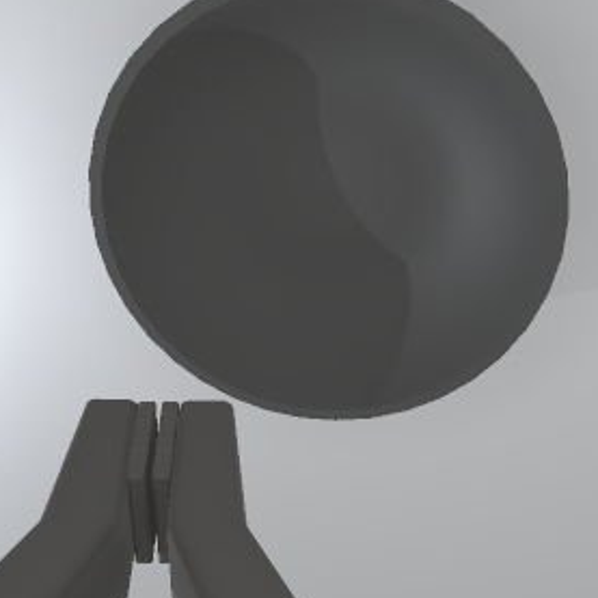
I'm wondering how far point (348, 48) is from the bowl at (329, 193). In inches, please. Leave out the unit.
1.3
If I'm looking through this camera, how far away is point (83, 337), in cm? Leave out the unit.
22.3
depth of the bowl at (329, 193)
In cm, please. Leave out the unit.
18.5
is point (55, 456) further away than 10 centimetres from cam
yes
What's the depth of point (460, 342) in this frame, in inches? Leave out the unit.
7.1
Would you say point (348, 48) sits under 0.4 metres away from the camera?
yes
